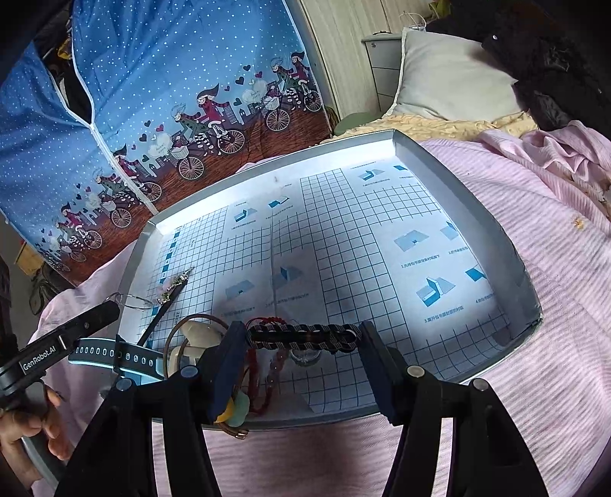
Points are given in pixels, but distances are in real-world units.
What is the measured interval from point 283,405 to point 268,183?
0.767ft

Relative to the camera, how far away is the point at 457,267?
0.144 metres

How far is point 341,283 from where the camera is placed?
0.168m

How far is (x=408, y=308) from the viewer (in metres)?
0.141

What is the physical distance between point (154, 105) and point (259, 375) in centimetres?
82.1

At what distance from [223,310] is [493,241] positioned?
0.703ft

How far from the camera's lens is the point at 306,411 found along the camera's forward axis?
12.2cm

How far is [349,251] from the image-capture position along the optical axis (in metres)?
0.182

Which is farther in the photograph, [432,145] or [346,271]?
[432,145]

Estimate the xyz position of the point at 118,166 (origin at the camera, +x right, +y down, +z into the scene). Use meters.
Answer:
(-0.651, -0.354, 0.586)

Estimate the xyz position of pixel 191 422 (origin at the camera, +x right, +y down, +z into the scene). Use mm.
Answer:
(-32, 45, 51)

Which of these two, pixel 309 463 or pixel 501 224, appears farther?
pixel 501 224

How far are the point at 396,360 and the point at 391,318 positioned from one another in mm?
61

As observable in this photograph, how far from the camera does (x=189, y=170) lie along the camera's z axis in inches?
28.55

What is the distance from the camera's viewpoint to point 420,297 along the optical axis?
142 millimetres

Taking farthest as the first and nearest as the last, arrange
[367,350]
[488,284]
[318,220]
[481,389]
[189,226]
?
[189,226], [318,220], [488,284], [367,350], [481,389]

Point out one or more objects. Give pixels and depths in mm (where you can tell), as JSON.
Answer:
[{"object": "dark braided bracelet", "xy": [313, 337]}, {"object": "red bead bracelet", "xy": [273, 367]}, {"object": "pale blue strap", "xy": [110, 354], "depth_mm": 104}]

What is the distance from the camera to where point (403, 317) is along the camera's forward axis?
139 mm
